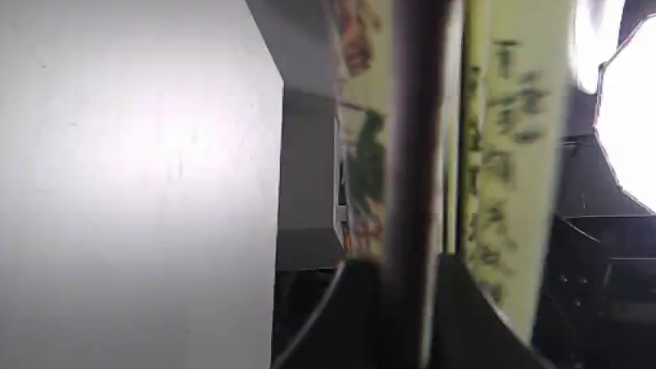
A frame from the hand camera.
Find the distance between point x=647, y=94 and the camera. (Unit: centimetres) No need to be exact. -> 298 cm.
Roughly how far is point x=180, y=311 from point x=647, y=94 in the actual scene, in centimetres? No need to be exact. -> 292 cm.
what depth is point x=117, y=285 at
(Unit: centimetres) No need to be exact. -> 39 cm.
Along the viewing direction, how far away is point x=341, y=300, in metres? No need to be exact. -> 0.10 m.
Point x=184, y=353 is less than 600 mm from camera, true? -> Yes.
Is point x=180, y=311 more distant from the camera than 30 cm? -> Yes.
